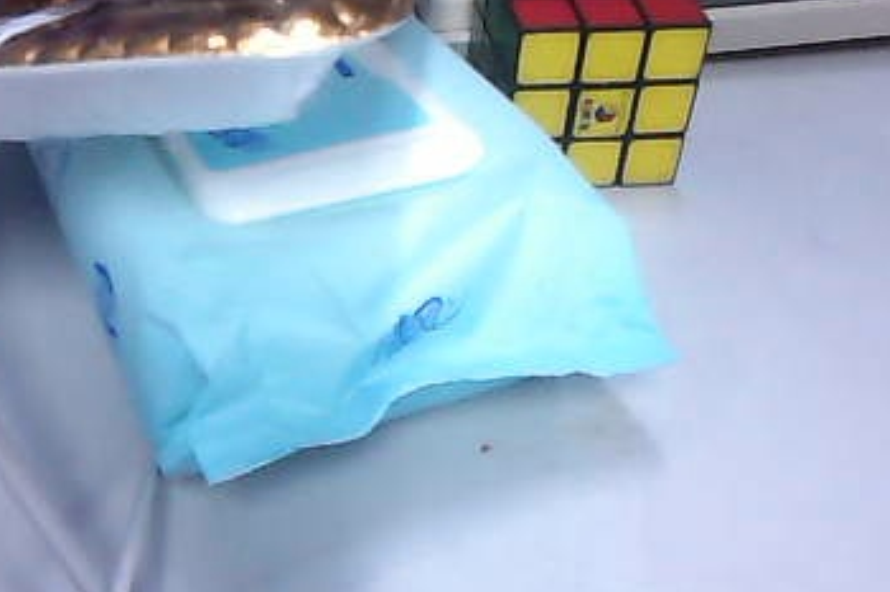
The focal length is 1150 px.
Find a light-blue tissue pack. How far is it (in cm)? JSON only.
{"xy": [273, 339], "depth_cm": 24.0}
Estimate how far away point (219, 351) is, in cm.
23.9
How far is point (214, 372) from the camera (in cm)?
23.6
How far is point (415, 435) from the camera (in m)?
0.270
